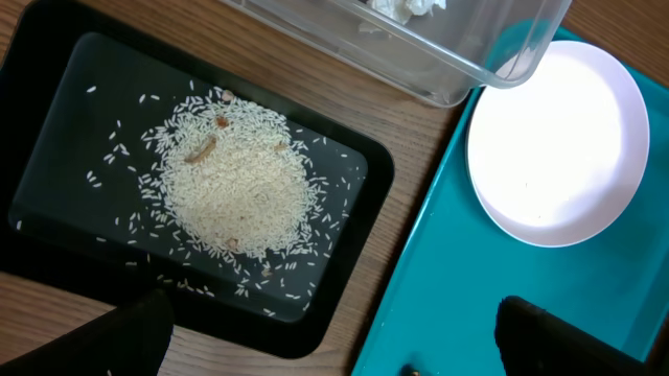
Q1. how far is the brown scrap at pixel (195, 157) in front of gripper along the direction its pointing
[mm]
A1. roughly 181 millimetres

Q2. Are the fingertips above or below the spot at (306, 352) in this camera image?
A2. above

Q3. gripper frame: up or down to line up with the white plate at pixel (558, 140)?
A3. down

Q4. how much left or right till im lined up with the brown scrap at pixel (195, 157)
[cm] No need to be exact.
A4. 11 centimetres left

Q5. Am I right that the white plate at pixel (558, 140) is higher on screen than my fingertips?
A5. yes

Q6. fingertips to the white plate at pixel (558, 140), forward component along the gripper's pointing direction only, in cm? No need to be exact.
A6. roughly 24 centimetres

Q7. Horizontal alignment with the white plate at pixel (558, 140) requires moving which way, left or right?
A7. right

